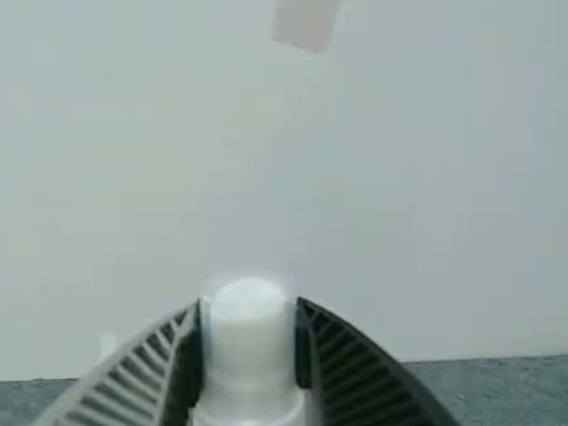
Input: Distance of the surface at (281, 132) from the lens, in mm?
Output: Around 556 millimeters.
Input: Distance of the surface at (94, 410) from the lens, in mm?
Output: Around 90 millimeters.
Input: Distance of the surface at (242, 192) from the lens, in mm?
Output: Around 562 millimeters.
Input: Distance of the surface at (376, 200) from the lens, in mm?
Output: Around 619 millimeters.
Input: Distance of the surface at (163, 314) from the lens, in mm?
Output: Around 575 millimeters.
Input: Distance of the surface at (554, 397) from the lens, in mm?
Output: Around 698 millimeters.
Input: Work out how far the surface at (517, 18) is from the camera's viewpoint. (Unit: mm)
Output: Roughly 601 millimeters from the viewpoint.
